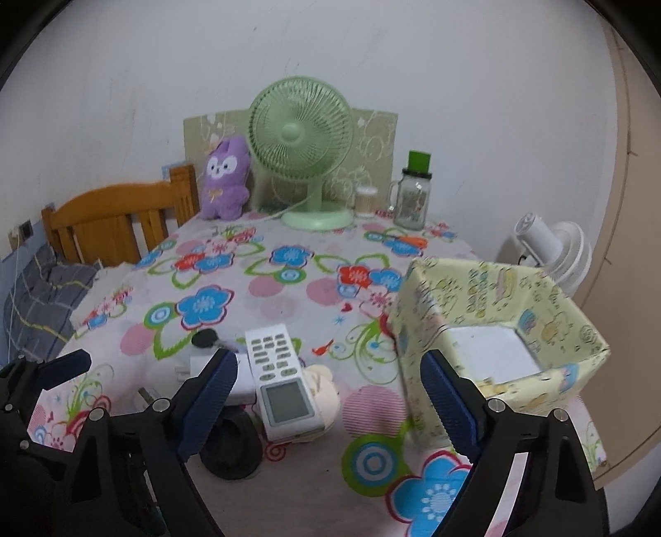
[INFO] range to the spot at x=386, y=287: 0.371 m
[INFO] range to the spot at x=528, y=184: 0.608 m
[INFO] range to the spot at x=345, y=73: 0.485 m
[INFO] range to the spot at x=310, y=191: 0.560 m
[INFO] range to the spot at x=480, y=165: 0.601 m
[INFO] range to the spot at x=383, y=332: 0.291 m
